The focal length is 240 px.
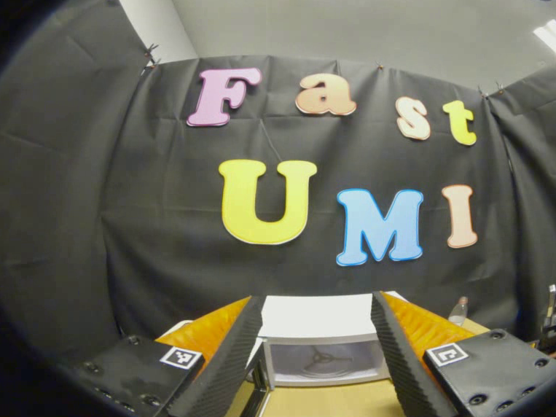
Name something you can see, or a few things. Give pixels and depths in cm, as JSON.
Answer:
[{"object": "microwave", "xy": [319, 334], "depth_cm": 44.5}]

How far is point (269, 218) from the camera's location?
0.820 metres

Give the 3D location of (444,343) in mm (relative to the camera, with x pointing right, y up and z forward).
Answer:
(72, -74, 69)

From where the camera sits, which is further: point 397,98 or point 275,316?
point 397,98

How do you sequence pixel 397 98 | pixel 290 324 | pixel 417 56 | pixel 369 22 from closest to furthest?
pixel 290 324
pixel 397 98
pixel 369 22
pixel 417 56

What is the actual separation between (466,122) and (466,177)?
384 millimetres

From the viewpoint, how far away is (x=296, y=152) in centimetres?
86.6

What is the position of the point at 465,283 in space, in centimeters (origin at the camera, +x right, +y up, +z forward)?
(80.4, -40.8, 73.4)

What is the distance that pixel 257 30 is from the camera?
1.695m

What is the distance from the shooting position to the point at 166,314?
2.438 ft

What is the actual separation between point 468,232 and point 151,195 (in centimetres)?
133.0

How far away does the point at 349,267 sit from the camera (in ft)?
2.634

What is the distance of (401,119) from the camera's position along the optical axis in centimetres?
88.1

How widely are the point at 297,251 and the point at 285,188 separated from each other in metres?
0.262

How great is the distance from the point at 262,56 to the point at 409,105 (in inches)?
31.47

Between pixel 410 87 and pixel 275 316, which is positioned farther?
pixel 410 87

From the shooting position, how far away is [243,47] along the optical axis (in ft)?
6.349

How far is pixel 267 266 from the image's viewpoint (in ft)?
2.585
